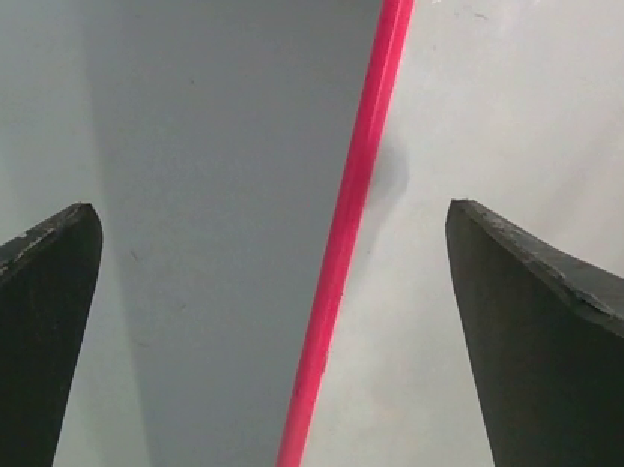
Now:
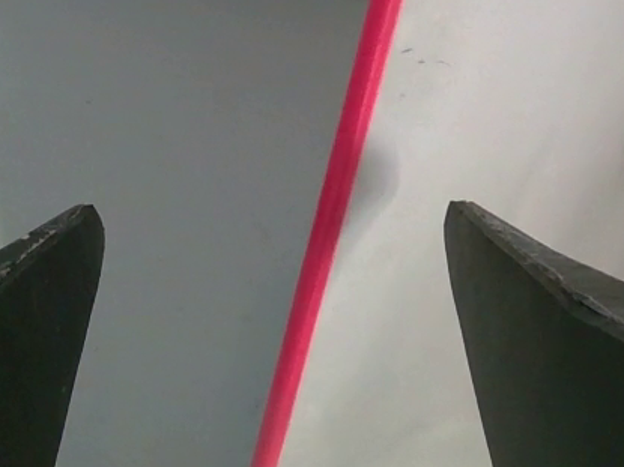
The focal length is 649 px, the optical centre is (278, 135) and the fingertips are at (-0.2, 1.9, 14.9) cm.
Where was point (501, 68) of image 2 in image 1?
[551, 30]
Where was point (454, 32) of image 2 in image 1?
out of view
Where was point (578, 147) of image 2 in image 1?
out of view
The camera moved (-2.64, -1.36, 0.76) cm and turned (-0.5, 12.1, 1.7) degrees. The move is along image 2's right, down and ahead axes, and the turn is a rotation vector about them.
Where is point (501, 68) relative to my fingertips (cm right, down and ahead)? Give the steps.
Same point in image 1: (551, 30)
Lens distortion: small
Without the rotation = (551, 30) rotated by (0.5, -12.1, -1.7) degrees = (398, 25)
Disparity in x = 398 - 501 = -103 px
Pixels from centre = 398 - 278 = 120 px
Depth = (focal length × move right - pixels from centre × move ahead) / disparity = (649 × (-2.64) - 120 × 0.76) / (-103) = (-1713.36 - 91.2) / (-103) = -1804.56 / (-103) = 17.5 cm
Right of the camera = (x - centre x) × depth / focal length = (501 - 278) × 17.5 / 649 = 6.0 cm
Down from the camera = (y - centre y) × depth / focal length = (68 - 135) × 17.5 / 649 = -1.8 cm
From the fingertips = (right, down, depth) - fingertips = (6.0, -1.8, 17.5) - (-0.2, 1.9, 14.9) = (6.2, -3.7, 2.6) cm
Between the fingers? no
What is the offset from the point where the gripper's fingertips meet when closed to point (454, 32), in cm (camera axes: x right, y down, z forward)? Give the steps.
Same point in image 1: out of view, so can't triangulate
Estimated depth ≈ 15.9 cm
Right of the camera = (x - centre x) × depth / focal length = (454 - 278) × 15.9 / 649 = 4.3 cm
Down from the camera = (y - centre y) × depth / focal length = (32 - 135) × 15.9 / 649 = -2.5 cm
From the fingertips = (right, down, depth) - fingertips = (4.3, -2.5, 15.9) - (-0.2, 1.9, 14.9) = (4.5, -4.4, 1.0) cm
Between the fingers? no
